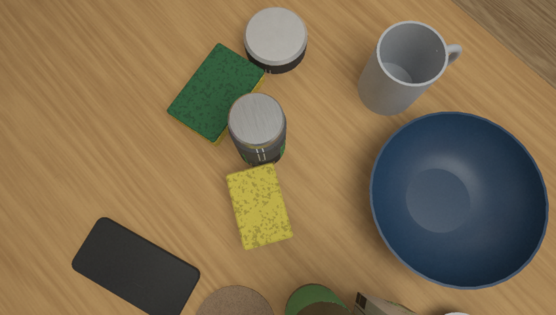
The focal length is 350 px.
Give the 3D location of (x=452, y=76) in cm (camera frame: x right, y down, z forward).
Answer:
(24.0, -11.1, 48.7)

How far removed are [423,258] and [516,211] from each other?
0.12m

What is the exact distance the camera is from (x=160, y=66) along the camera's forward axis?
49.2 cm

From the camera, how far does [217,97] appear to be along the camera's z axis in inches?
17.75

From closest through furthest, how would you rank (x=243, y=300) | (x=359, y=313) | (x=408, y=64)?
(x=359, y=313)
(x=243, y=300)
(x=408, y=64)

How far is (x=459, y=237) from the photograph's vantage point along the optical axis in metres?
0.44

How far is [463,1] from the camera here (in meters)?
1.52

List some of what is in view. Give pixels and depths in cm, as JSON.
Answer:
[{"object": "can", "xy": [275, 39], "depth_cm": 46.1}, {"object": "jar", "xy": [258, 128], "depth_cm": 35.4}, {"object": "sponge", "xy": [258, 206], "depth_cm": 41.4}, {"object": "mug", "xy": [405, 62], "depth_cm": 47.1}]

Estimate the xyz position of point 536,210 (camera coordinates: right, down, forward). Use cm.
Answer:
(29.4, 6.0, 40.5)

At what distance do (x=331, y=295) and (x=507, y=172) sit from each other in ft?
0.87

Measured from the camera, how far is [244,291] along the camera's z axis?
0.43m

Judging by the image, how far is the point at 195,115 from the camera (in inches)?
17.57

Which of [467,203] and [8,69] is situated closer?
[467,203]

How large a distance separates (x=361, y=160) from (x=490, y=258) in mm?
185

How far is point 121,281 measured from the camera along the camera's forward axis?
0.43 m

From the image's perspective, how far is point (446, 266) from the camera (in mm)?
414

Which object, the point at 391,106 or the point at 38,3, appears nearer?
the point at 391,106

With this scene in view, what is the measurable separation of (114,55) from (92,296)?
0.32m
